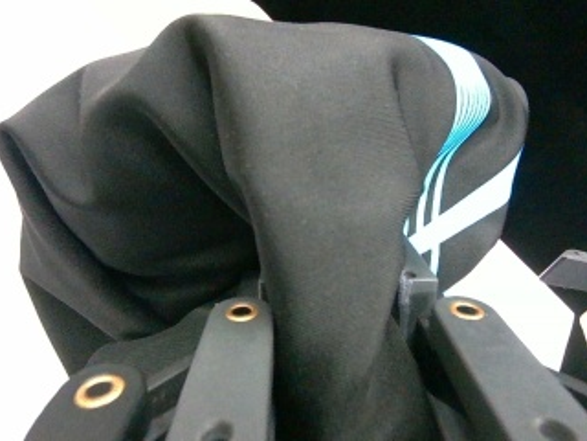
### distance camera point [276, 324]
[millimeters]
Looks like 72 millimetres.

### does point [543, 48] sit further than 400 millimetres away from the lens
Yes.

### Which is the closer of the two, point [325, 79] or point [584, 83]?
Point [325, 79], it seems.

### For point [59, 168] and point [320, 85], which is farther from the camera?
point [59, 168]

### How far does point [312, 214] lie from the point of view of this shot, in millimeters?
I'd say 68 millimetres.

